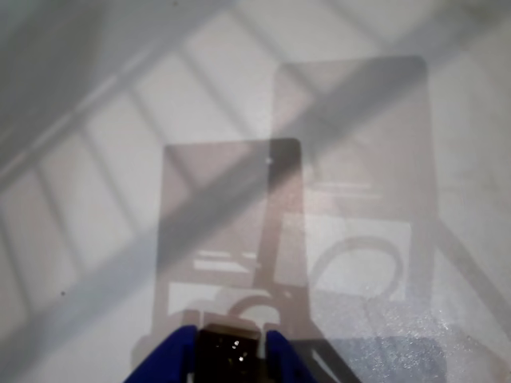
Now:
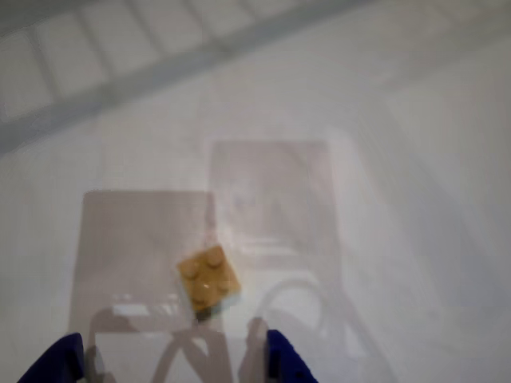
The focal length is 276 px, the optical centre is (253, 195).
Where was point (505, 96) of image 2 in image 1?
out of view
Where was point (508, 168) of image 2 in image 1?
out of view
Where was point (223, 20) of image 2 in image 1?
out of view
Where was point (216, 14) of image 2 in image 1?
out of view
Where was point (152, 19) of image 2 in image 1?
out of view
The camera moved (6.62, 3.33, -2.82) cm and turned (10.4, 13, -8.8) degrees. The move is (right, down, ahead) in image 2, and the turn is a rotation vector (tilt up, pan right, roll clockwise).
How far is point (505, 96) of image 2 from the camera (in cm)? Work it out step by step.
Same point in image 1: out of view, so can't triangulate
Depth ≈ 14.9 cm
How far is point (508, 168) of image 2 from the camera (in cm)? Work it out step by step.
Same point in image 1: out of view, so can't triangulate
Depth ≈ 13.5 cm
